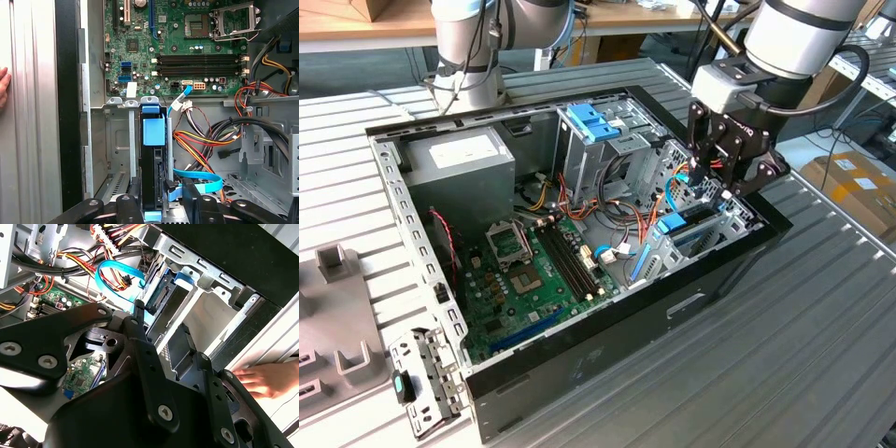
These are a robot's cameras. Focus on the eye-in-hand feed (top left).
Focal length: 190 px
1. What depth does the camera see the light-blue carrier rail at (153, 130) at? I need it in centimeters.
18.0 cm.
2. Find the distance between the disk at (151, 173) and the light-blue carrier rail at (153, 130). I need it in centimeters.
4.3 cm.
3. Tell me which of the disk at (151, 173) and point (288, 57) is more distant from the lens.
Point (288, 57).
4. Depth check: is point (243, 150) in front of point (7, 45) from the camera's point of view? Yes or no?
Yes.
